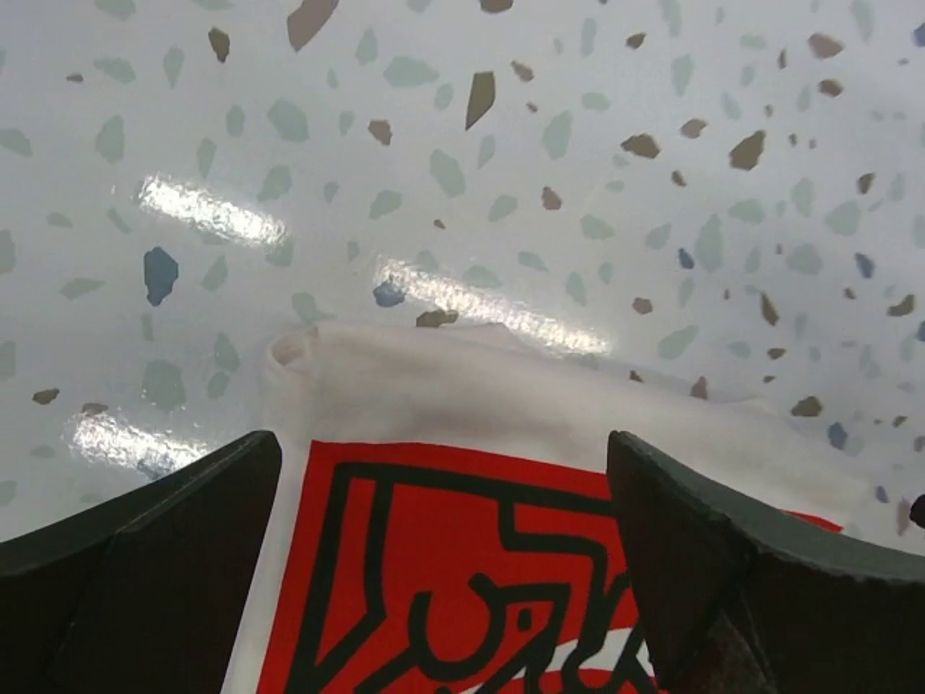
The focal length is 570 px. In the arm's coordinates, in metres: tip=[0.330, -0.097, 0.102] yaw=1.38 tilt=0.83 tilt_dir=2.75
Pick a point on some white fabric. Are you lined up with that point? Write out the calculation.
White fabric: pixel (454, 386)
Where the gripper would land if it went straight down: (409, 411)
Error right in the image ≈ 0.017 m
Error up in the image ≈ 0.009 m
Image right, in the arm's axes = (cos(yaw), sin(yaw)) = (cos(1.38), sin(1.38)) = (0.190, 0.982)
Image up, in the arm's axes = (-sin(yaw), cos(yaw)) = (-0.982, 0.190)
Move = error right × image right + error up × image up = 0.017 × (0.190, 0.982) + 0.009 × (-0.982, 0.190) = (-0.006, 0.018) m
Goal = tip + move = (0.330, -0.097) + (-0.006, 0.018) = (0.324, -0.079) m
Distance to move = √((-0.006)² + 0.018²) = 0.019 m
Lined up (within 0.02 m)? 0.019 < 0.02, so yes
